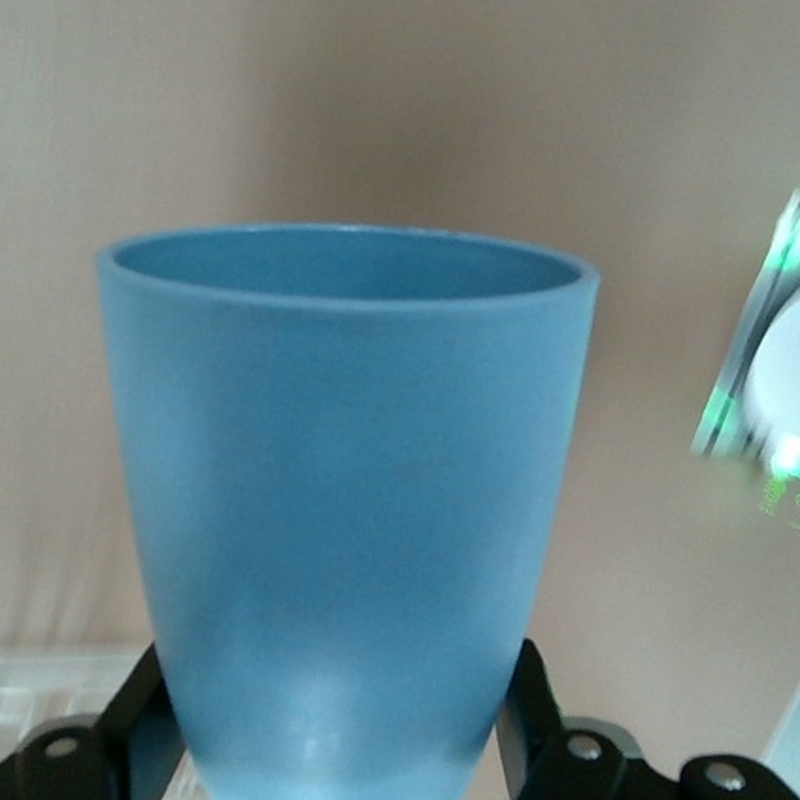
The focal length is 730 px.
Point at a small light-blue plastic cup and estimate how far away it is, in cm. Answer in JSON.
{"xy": [344, 400], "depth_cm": 9.0}
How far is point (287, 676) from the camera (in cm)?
10.9
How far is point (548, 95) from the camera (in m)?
0.438
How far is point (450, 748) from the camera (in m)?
0.126
